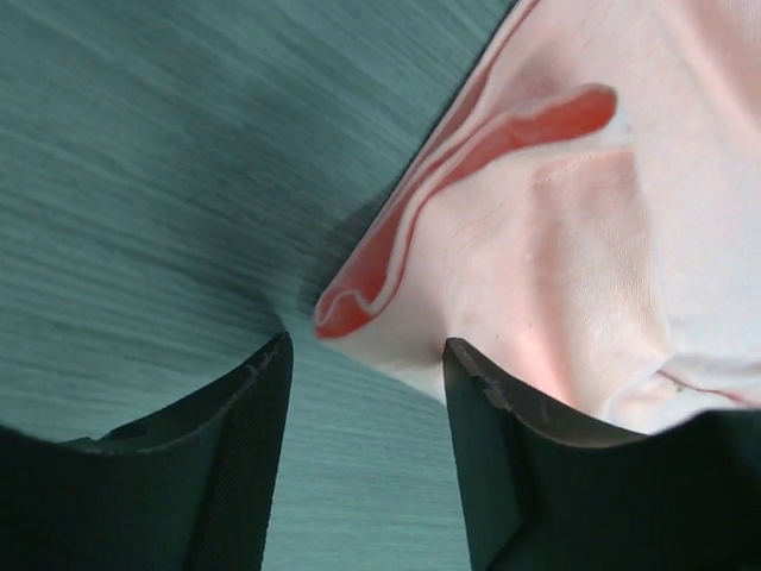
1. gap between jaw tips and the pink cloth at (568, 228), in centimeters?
7.6 cm away.
